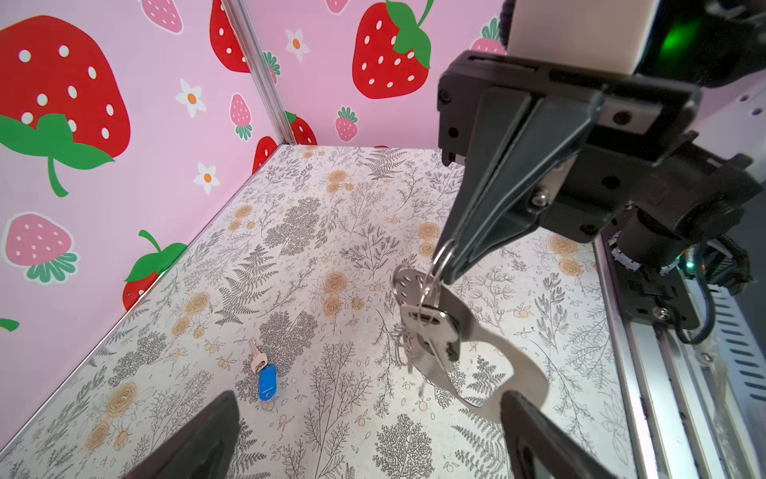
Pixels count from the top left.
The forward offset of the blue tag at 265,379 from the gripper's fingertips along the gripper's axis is 0.18 m.
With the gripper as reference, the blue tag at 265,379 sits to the left.
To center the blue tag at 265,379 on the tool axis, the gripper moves 0.13 m to the left and 0.21 m down.
